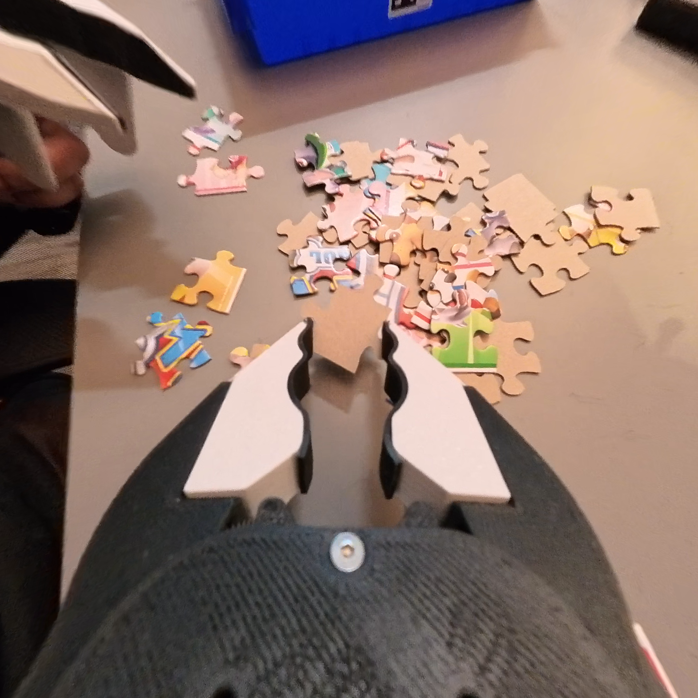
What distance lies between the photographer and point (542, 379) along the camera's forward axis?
169 millimetres

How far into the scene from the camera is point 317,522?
0.150 metres

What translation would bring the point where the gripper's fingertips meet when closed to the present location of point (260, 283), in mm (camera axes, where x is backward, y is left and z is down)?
(-40, 58, -29)

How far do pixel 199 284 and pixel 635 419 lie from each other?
10.61 inches

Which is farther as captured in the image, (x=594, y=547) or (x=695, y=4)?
(x=695, y=4)

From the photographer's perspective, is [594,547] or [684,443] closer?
[594,547]

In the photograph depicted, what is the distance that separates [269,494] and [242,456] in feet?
0.036

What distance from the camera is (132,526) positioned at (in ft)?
0.186

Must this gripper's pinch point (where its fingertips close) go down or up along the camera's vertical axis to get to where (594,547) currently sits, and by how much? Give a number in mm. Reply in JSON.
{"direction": "down", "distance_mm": 51}

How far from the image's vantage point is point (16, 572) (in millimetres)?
171

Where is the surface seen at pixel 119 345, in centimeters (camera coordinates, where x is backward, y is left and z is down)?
(-18.3, 14.3, -0.2)

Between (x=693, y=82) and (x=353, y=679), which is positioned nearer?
(x=353, y=679)

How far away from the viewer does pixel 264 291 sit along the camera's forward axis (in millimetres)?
191

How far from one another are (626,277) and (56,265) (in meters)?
1.499

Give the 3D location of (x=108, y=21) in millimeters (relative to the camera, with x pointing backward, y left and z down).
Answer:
(-117, 97, -131)

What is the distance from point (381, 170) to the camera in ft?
0.707

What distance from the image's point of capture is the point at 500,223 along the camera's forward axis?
0.197 m

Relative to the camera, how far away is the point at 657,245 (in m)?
0.193

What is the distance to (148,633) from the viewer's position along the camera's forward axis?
0.135 ft

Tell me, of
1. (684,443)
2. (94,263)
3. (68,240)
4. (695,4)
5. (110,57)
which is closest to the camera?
(110,57)

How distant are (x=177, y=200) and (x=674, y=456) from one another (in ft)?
1.135

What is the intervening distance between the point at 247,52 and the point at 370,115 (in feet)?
0.444

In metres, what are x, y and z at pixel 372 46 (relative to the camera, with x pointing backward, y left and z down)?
(-0.260, -0.021, -0.269)

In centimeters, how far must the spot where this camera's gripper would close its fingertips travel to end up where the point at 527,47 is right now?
30.9

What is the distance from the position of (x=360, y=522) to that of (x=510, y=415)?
0.100 meters

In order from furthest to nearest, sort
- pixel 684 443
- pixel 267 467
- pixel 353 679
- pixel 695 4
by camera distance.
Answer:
pixel 695 4 → pixel 684 443 → pixel 267 467 → pixel 353 679

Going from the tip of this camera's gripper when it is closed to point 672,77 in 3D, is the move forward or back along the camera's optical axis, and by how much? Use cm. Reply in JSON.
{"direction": "forward", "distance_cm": 8.5}
